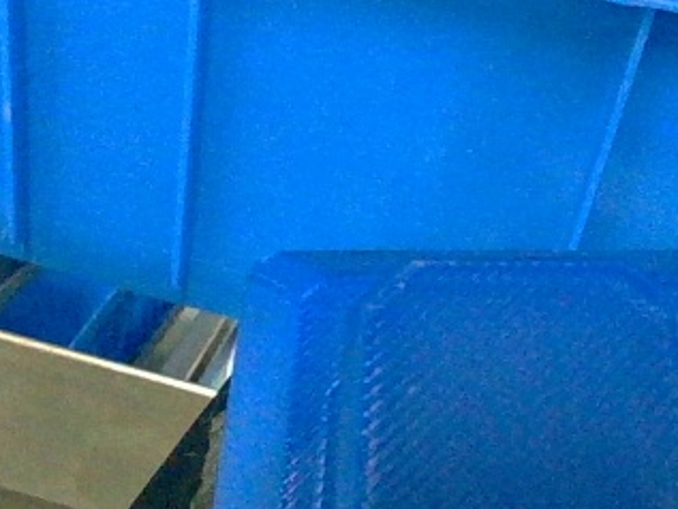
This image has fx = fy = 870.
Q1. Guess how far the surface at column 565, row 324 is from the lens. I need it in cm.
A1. 6.9 centimeters

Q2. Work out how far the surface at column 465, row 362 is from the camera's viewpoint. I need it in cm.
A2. 6.8 centimeters

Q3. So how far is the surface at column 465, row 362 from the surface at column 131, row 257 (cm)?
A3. 27.0 centimeters

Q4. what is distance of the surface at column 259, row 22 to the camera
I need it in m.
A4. 0.262 meters

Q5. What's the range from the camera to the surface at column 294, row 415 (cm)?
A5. 6.6 centimeters

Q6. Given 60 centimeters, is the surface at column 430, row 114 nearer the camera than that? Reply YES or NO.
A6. YES

